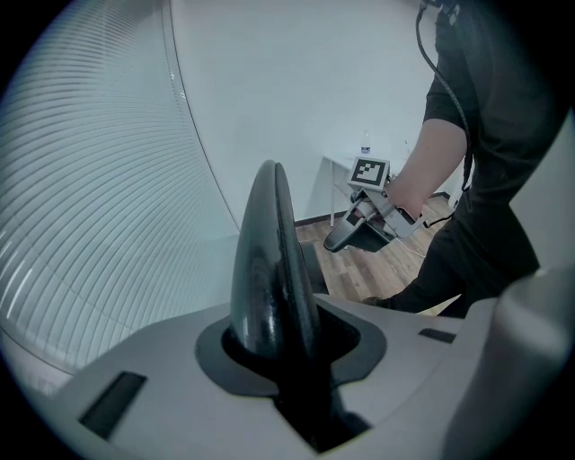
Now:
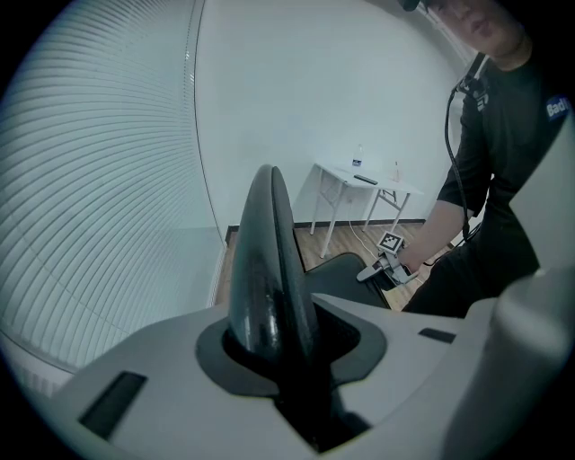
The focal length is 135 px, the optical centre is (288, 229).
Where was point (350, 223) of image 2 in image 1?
hidden
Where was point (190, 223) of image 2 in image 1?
[215, 236]
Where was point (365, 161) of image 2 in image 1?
[373, 146]
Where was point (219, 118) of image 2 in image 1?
[221, 130]
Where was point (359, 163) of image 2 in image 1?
[368, 149]
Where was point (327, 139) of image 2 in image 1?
[331, 130]
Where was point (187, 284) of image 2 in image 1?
[222, 291]
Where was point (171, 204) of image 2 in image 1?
[196, 224]
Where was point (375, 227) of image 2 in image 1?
hidden
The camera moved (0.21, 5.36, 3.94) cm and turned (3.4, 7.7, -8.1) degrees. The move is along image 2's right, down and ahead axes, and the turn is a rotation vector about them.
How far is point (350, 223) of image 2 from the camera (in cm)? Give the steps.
In image 1: hidden, so can't triangulate
Depth by eye ≈ 172.5 cm
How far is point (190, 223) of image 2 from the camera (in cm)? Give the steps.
In image 1: (215, 236)
Lens distortion: too large to triangulate
Depth by eye ≈ 68.1 cm
